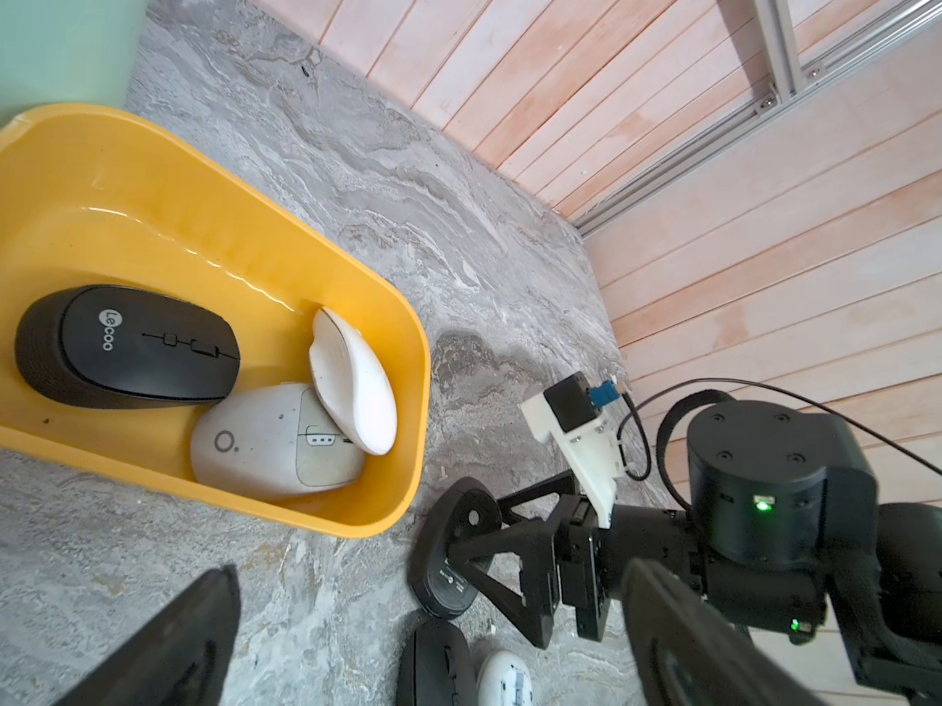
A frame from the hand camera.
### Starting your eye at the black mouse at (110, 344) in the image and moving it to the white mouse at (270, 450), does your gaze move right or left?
right

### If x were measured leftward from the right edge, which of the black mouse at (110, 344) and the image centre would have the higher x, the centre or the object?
the object

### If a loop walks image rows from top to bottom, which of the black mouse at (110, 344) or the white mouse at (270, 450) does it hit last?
the white mouse

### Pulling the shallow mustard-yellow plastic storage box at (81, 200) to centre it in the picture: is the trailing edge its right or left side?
left

